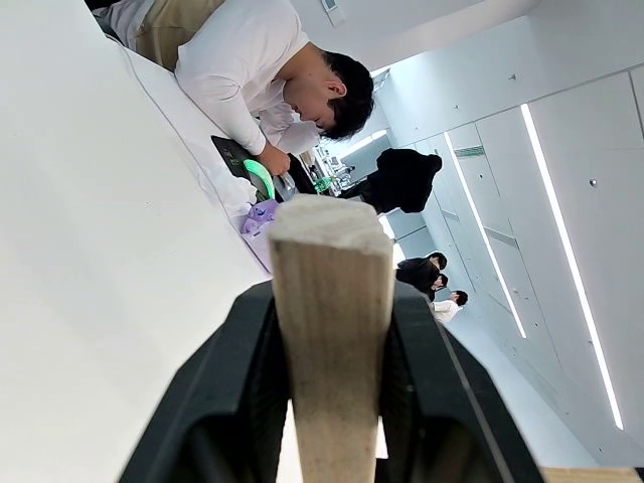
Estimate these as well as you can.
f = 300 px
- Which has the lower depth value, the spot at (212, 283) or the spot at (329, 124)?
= spot at (212, 283)
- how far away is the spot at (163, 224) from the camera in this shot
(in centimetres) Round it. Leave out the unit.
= 34
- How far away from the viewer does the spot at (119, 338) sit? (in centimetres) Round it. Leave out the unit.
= 22
